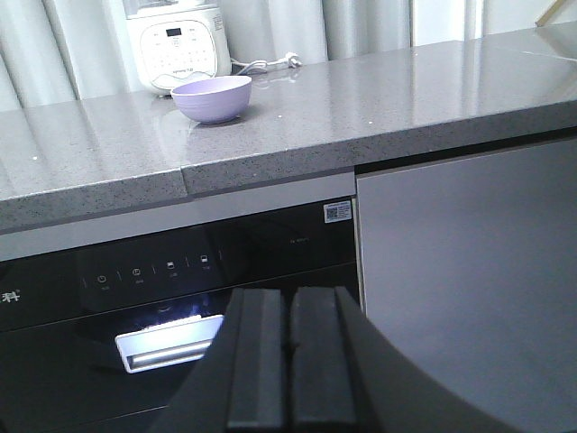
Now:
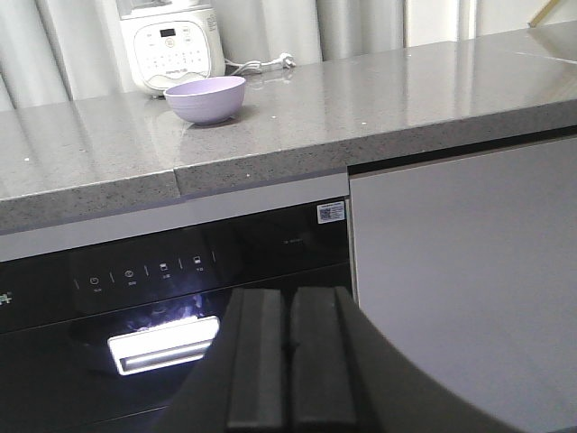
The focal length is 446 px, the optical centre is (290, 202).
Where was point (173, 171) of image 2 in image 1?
[180, 170]
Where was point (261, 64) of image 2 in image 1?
[266, 63]
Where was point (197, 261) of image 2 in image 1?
[204, 259]
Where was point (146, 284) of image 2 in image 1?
[153, 283]
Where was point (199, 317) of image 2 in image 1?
[206, 315]
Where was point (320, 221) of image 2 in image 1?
[327, 220]
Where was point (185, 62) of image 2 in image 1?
[191, 62]
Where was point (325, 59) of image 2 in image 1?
[331, 59]
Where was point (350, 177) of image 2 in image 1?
[356, 176]
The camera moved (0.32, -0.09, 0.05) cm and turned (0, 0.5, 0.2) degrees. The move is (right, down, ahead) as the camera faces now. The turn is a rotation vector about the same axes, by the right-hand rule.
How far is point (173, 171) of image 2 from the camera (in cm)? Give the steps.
Same point in image 1: (180, 170)
Lens distortion: small
With the camera's turn undone = (180, 170) rotated by (0, -0.5, -0.2) degrees = (176, 170)
Parallax in x = 176 - 173 = 3 px, too small to triangulate
Estimated depth ≈ 56.5 cm
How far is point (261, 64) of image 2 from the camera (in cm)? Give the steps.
Same point in image 1: (266, 63)
Lens distortion: small
With the camera's turn undone = (266, 63) rotated by (0, -0.5, -0.2) degrees = (262, 63)
Parallax in x = 262 - 261 = 1 px, too small to triangulate
Estimated depth ≈ 112.4 cm
